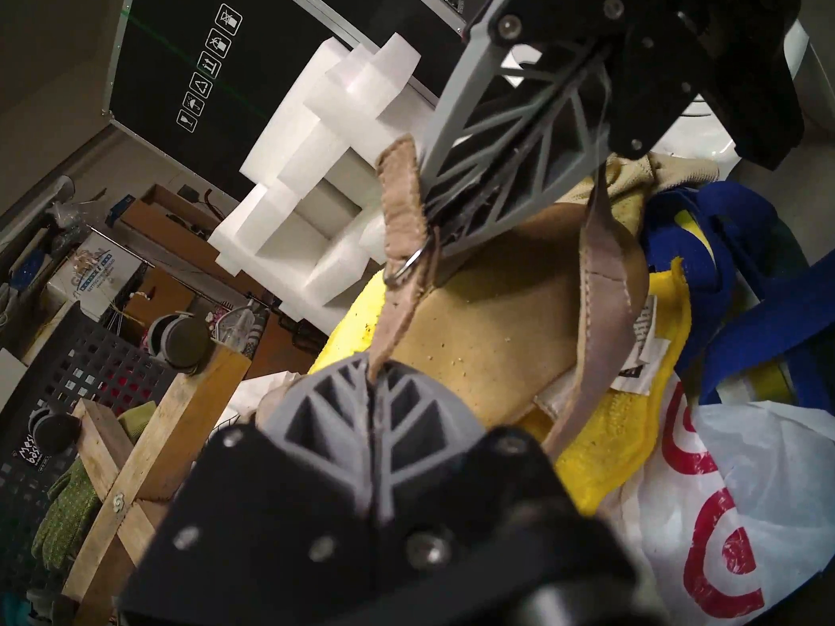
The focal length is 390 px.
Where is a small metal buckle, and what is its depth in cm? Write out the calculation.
Position in the image: (398, 277)
Edge pixels: (384, 282), (431, 245)
Apparent size = sqrt((431 - 384)^2 + (282 - 245)^2) = 60 px
Real size ≈ 1.7 cm
Depth = focal length * real size / apparent size = 390 * 1.7 / 60 = 11.1 cm
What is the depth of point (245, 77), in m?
1.117
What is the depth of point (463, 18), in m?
0.929
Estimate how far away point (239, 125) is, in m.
1.246
